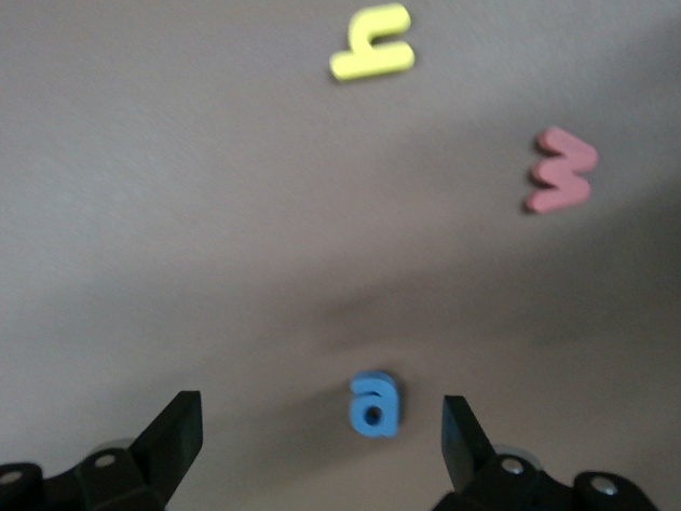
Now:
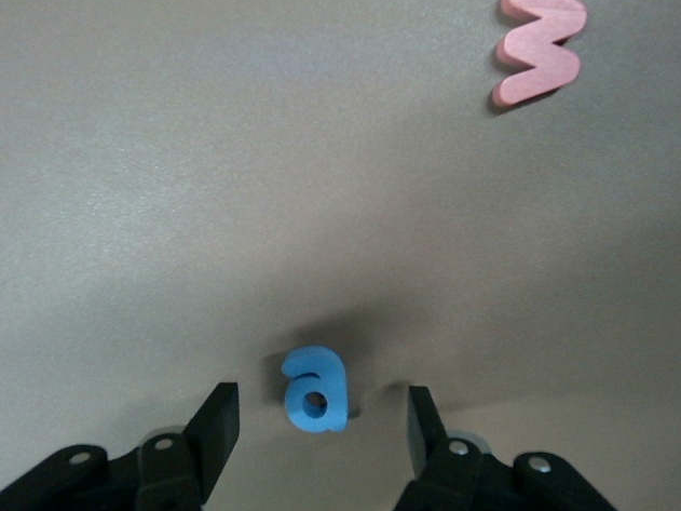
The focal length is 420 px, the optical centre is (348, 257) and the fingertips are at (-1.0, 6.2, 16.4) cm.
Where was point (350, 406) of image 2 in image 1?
[400, 416]
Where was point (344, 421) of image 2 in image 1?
[395, 429]
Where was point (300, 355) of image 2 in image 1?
[365, 378]
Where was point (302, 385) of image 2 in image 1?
[366, 400]
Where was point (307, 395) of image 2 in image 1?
[368, 408]
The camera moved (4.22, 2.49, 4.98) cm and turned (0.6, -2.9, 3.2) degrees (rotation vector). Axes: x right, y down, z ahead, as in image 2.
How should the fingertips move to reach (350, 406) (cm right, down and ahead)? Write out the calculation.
In image 1: (400, 416)
Lens distortion: small
With the camera's turn undone = (400, 416) rotated by (-0.6, 2.9, -3.2) degrees = (431, 419)
Shift in x = 431 - 350 = 81 px
Pixels from centre = 431 - 348 = 83 px
Depth = (focal length * move right - pixels from centre * move ahead) / shift = (420 * 4.22 - 83 * 4.98) / 81 = (1772.4 - 413.34) / 81 = 1359.06 / 81 = 16.8 cm
Right of the camera = (x - centre x) * depth / focal length = (350 - 348) * 16.8 / 420 = 0.1 cm
Down from the camera = (y - centre y) * depth / focal length = (406 - 257) * 16.8 / 420 = 6.0 cm
Offset = (right, down, depth) - fingertips = (0.1, 6.0, 16.8) - (-1.0, 6.2, 16.4) = (1.1, -0.2, 0.4) cm
If I closed now, would that point be between the fingertips? yes
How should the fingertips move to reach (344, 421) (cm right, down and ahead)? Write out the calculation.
In image 1: (395, 429)
Lens distortion: small
With the camera's turn undone = (395, 429) rotated by (-0.6, 2.9, -3.2) degrees = (427, 432)
Shift in x = 427 - 344 = 83 px
Pixels from centre = 427 - 348 = 79 px
Depth = (focal length * move right - pixels from centre * move ahead) / shift = (420 * 4.22 - 79 * 4.98) / 83 = (1772.4 - 393.42) / 83 = 1378.98 / 83 = 16.6 cm
Right of the camera = (x - centre x) * depth / focal length = (344 - 348) * 16.6 / 420 = -0.2 cm
Down from the camera = (y - centre y) * depth / focal length = (421 - 257) * 16.6 / 420 = 6.5 cm
Offset = (right, down, depth) - fingertips = (-0.2, 6.5, 16.6) - (-1.0, 6.2, 16.4) = (0.8, 0.3, 0.2) cm
If I closed now, would that point be between the fingertips? yes
